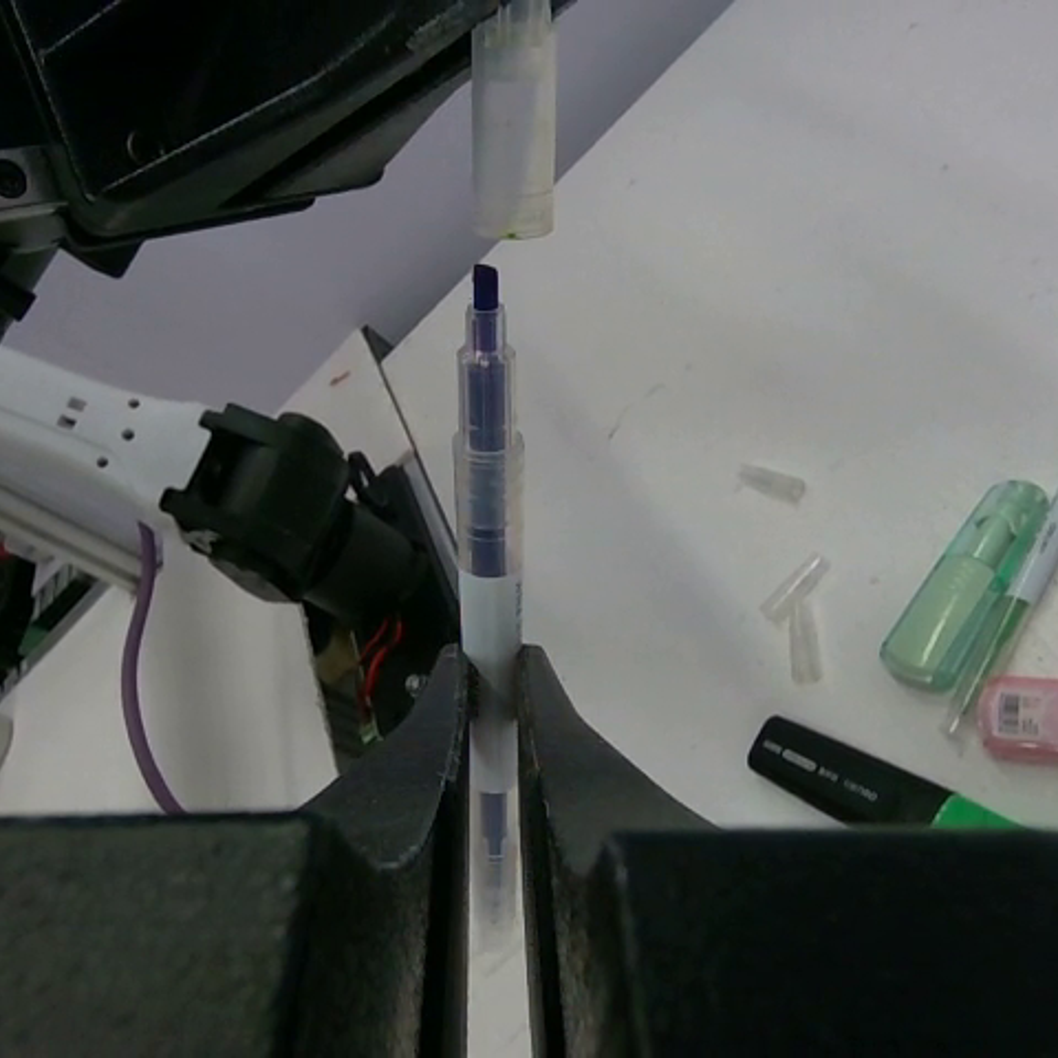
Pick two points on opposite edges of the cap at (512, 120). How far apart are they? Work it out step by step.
True size ≈ 1.0 cm
Opposite edges: (472, 120), (556, 120)
Size in pixels = 556 − 472 = 84 px
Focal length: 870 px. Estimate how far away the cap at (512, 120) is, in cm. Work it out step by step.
Distance = focal length × true size ÷ size in pixels = 870 × 1.0 ÷ 84 = 10.4 cm
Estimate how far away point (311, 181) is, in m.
0.141
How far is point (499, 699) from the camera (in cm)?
13.8
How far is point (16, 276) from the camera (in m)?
0.260
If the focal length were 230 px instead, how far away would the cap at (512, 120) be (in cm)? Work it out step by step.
Distance = focal length × true size ÷ size in pixels = 230 × 1.0 ÷ 84 = 2.7 cm
